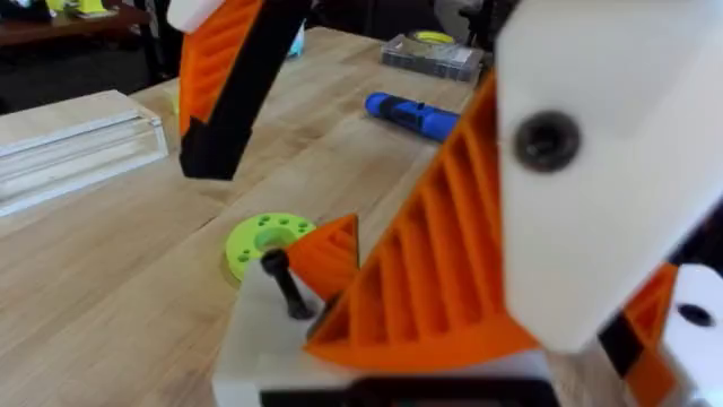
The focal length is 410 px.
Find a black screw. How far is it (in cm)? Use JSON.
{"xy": [282, 282], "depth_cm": 13.0}
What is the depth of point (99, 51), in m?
3.021
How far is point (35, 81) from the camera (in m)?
2.522
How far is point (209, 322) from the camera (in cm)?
32.8
